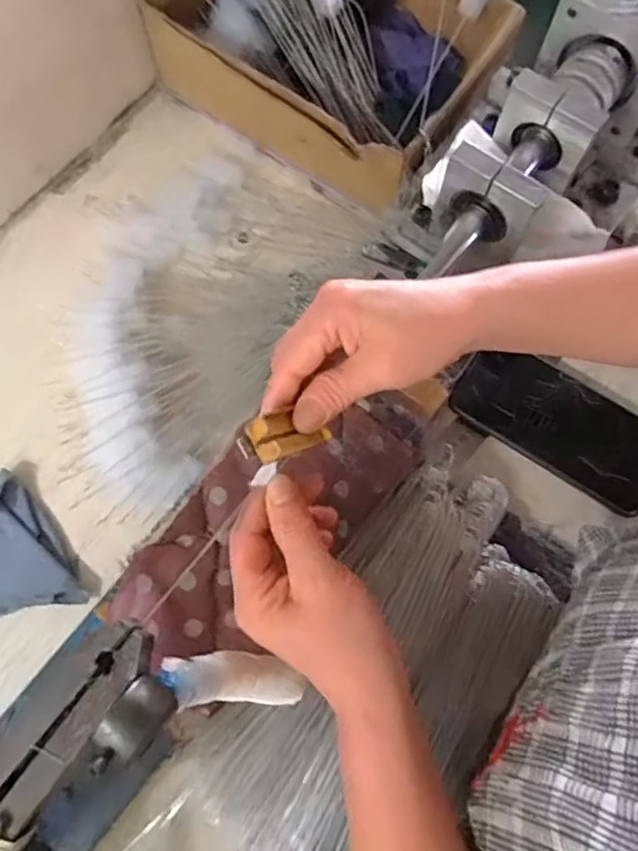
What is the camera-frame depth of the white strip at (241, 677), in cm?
34.2
